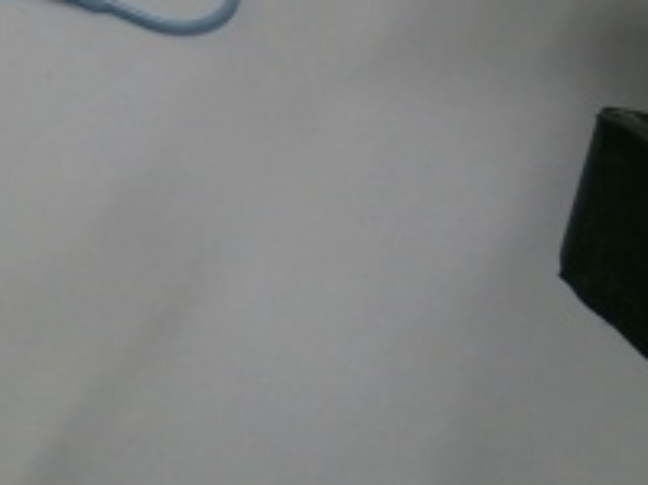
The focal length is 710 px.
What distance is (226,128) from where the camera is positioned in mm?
230

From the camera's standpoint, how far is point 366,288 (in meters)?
0.219

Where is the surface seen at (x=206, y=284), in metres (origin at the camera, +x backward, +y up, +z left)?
(-0.202, -0.012, 0.034)

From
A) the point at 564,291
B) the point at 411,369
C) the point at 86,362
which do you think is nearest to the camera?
the point at 86,362

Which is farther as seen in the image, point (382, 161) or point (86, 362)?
point (382, 161)

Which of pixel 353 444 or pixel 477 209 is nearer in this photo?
pixel 353 444

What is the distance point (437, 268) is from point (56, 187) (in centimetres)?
12.0

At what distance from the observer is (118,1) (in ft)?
0.788

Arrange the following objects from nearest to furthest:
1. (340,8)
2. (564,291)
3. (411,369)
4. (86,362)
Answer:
(86,362) < (411,369) < (564,291) < (340,8)

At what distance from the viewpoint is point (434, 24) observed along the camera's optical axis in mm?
283

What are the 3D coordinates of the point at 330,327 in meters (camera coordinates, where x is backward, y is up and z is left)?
(-0.210, -0.024, -0.001)

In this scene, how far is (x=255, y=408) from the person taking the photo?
19.1cm

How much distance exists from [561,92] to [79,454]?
217 millimetres

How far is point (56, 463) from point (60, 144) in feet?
0.312

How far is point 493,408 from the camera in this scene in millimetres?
215

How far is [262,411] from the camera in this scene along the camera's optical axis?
191 mm

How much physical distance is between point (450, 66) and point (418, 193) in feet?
0.202

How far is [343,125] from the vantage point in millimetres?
246

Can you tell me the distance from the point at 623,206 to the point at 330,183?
0.145 meters

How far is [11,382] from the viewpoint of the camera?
17.2cm

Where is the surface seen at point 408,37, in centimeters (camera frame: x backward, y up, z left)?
(-27.5, 7.8, -3.1)

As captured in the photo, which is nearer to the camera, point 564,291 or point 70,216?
point 70,216

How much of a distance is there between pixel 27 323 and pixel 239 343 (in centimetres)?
5.8
